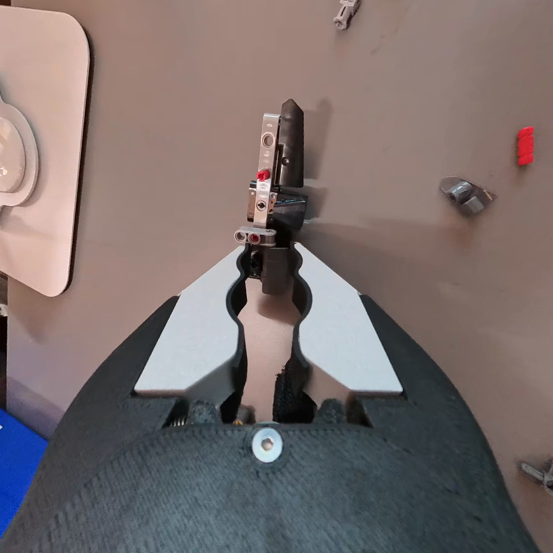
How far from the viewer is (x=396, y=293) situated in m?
0.144

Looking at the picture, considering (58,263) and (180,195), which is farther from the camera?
(58,263)

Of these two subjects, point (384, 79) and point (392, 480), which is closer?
point (392, 480)

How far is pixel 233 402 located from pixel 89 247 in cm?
17.7

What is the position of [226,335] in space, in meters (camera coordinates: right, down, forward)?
(-0.016, 0.018, 0.078)

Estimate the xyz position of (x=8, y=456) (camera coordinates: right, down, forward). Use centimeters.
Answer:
(-27.1, 18.1, 24.5)

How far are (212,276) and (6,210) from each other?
268 mm

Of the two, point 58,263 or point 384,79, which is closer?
point 384,79

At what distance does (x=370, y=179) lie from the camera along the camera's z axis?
138 mm

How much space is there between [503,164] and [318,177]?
8.7cm

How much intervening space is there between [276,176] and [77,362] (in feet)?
0.855

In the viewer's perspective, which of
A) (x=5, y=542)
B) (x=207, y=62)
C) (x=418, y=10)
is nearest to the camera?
(x=5, y=542)

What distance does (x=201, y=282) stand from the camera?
0.100 metres

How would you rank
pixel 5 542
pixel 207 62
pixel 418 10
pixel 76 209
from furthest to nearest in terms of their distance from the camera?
pixel 76 209 → pixel 207 62 → pixel 418 10 → pixel 5 542

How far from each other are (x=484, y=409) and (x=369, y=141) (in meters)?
0.158

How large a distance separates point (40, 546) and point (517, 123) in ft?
0.654

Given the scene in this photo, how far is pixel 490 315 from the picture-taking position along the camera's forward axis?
13.2 centimetres

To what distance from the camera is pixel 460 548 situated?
0.129ft

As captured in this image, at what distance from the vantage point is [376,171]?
136 millimetres

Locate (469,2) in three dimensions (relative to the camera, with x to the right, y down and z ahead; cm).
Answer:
(8.7, -12.4, 11.3)

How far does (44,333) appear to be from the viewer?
0.246 meters

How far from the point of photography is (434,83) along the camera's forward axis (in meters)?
0.122

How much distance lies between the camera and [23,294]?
24.7 centimetres
